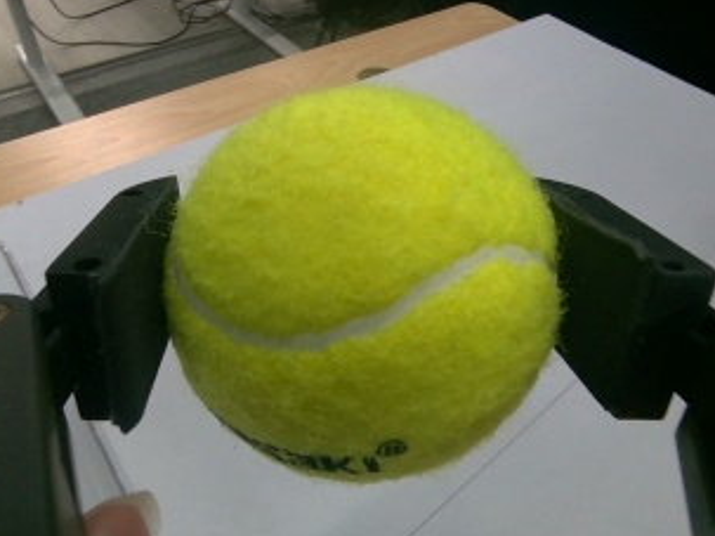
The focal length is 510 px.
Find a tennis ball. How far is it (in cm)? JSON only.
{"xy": [362, 286], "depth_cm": 5.6}
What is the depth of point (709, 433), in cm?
6.9
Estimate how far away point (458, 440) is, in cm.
6.6
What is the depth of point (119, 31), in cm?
188.2
